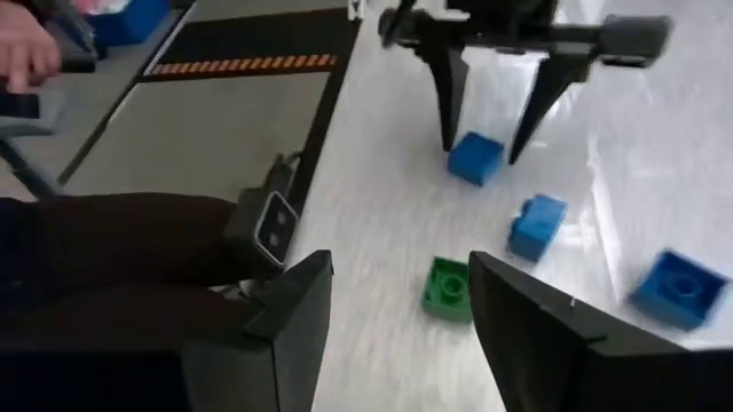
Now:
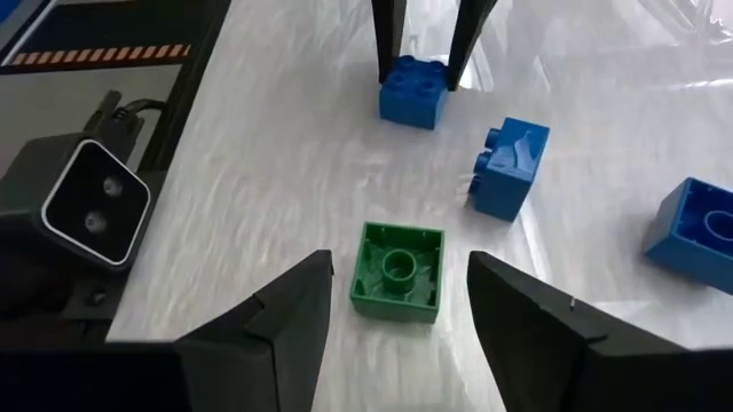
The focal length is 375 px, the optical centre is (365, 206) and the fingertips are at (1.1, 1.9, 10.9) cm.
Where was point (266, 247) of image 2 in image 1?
[368, 263]
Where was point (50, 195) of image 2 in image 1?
[258, 225]
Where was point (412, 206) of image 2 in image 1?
[468, 243]
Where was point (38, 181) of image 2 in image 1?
[251, 216]
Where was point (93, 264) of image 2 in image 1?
[272, 265]
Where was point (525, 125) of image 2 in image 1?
[549, 199]
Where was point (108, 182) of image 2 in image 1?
[279, 215]
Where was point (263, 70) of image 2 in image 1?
[369, 130]
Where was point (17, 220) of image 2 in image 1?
[241, 238]
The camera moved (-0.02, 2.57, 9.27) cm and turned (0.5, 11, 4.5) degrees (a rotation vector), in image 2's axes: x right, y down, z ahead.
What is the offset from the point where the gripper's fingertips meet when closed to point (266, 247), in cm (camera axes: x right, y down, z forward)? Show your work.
Match in image 1: (368, 263)
Lens distortion: small
Corrected for the turn = (368, 263) rotated by (-0.5, -11, -4.5) degrees = (300, 270)
Disparity in x = 300 − 266 = 34 px
Pixels from centre = 300 − 365 = -65 px
Depth = (focal length × move right − pixels from centre × move ahead) ÷ disparity = (375 × (-0.02) − (-65) × 9.27) ÷ 34 = (-7.5 − (-602.55)) ÷ 34 = 595.05 ÷ 34 = 17.5 cm
Right of the camera = (x − centre x) × depth ÷ focal length = (266 − 365) × 17.5 ÷ 375 = -4.6 cm
Down from the camera = (y − centre y) × depth ÷ focal length = (247 − 206) × 17.5 ÷ 375 = 1.9 cm
From the fingertips = (right, down, depth) − fingertips = (-4.6, 1.9, 17.5) − (1.1, 1.9, 10.9) = (-5.7, 0.0, 6.6) cm
Is that point where the fingertips would close? no
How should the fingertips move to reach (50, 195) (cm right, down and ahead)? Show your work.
Match in image 1: (258, 225)
Lens distortion: small
Corrected for the turn = (258, 225) rotated by (-0.5, -11, -4.5) degrees = (177, 242)
Disparity in x = 177 − 50 = 127 px
Pixels from centre = 177 − 365 = -188 px
Depth = (focal length × move right − pixels from centre × move ahead) ÷ disparity = (375 × (-0.02) − (-188) × 9.27) ÷ 127 = (-7.5 − (-1742.76)) ÷ 127 = 1735.26 ÷ 127 = 13.7 cm
Right of the camera ≈ -11.7 cm
Down from the camera ≈ -0.4 cm
From the fingertips = (right, down, depth) − fingertips = (-11.7, -0.4, 13.7) − (1.1, 1.9, 10.9) = (-12.8, -2.3, 2.8) cm
Is that point where the fingertips would close? no
